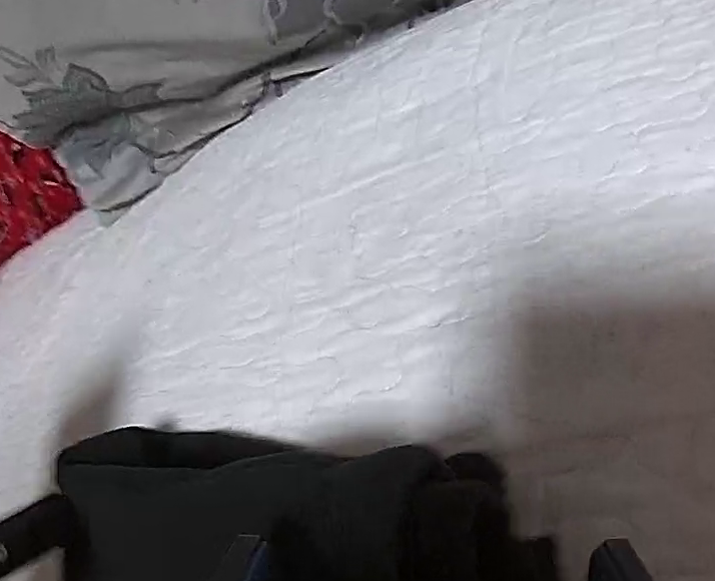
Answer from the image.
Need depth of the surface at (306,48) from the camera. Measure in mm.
I'd say 391mm.
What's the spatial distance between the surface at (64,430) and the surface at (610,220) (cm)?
Somewhere around 32.3cm.
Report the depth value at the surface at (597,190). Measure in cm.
Estimated at 19.4cm.
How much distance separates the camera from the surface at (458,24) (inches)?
I'd say 12.4in.
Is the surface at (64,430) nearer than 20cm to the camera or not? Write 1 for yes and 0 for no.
0
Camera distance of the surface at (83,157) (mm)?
That's 483mm.
